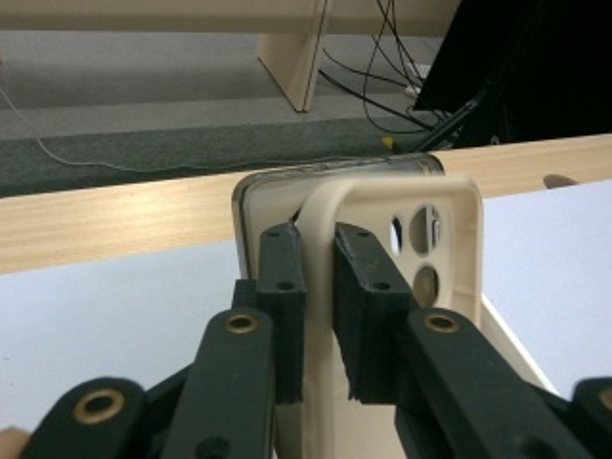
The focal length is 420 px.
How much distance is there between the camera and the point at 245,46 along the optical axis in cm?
215.7

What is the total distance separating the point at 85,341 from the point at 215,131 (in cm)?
143.1

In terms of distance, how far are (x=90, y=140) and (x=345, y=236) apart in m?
1.53

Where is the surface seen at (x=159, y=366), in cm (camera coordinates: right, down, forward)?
(-7.8, 7.3, 21.7)

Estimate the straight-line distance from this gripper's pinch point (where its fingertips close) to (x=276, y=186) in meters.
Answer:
0.02

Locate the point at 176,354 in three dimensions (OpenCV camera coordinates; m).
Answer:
(-0.071, 0.069, 0.223)

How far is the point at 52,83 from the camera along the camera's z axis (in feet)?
5.29

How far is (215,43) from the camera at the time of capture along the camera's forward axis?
213.4 centimetres

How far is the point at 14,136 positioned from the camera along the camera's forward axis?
4.414ft

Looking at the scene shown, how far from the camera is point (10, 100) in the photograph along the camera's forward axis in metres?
1.48

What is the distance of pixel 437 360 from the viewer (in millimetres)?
63

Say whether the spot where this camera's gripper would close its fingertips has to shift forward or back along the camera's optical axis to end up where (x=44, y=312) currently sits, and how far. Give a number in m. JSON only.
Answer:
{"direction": "forward", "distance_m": 0.112}

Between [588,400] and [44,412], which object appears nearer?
[588,400]

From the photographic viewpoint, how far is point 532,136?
133.9 centimetres

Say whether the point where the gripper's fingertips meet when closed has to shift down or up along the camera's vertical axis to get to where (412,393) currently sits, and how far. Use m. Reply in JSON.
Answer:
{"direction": "down", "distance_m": 0.020}

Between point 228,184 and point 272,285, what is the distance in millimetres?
298

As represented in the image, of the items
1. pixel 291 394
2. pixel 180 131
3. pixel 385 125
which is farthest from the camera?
pixel 385 125

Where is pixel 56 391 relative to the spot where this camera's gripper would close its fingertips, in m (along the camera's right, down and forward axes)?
(-0.126, 0.073, 0.084)

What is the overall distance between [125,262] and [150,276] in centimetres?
2.0

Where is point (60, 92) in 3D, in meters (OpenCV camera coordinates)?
(-0.968, -0.539, 1.570)

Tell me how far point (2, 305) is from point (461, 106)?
5.094 feet

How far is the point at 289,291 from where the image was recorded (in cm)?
7.7

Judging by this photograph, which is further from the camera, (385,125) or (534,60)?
(385,125)

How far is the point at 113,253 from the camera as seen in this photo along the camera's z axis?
11.38 inches

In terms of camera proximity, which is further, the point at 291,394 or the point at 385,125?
the point at 385,125

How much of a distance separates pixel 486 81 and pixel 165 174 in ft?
3.59

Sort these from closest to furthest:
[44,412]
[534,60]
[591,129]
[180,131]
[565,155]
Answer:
[44,412] → [565,155] → [591,129] → [534,60] → [180,131]
